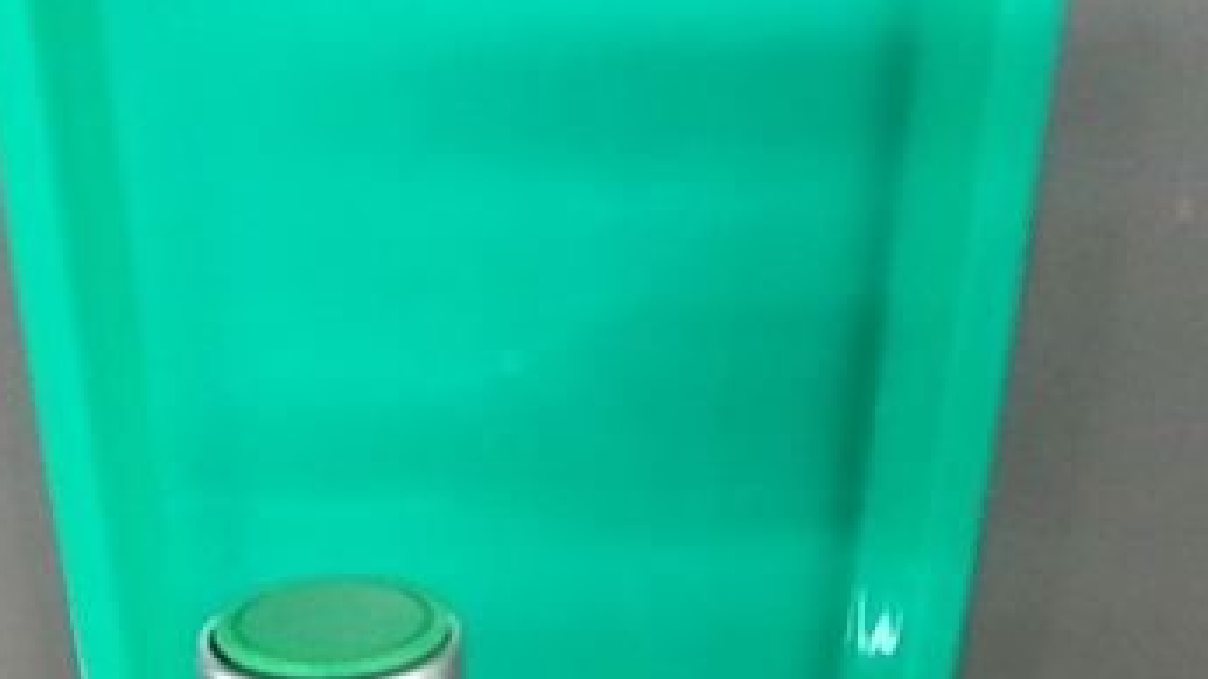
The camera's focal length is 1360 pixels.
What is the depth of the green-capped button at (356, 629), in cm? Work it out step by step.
True span: about 2.5 cm
Opposite edges: (211, 643), (449, 621)
Span in pixels = sqrt((449 - 211)^2 + (643 - 621)^2) = 239 px
Depth = focal length * true span / span in pixels = 1360 * 2.5 / 239 = 14.2 cm
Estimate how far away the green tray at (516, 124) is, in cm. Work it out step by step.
True span: about 26.2 cm
Opposite edges: (19, 290), (1017, 290)
Span in pixels = 1017 - 19 = 998 px
Depth = focal length * true span / span in pixels = 1360 * 26.2 / 998 = 35.7 cm
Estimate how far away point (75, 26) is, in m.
0.347
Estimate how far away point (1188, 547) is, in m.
0.416
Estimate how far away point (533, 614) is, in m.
0.432
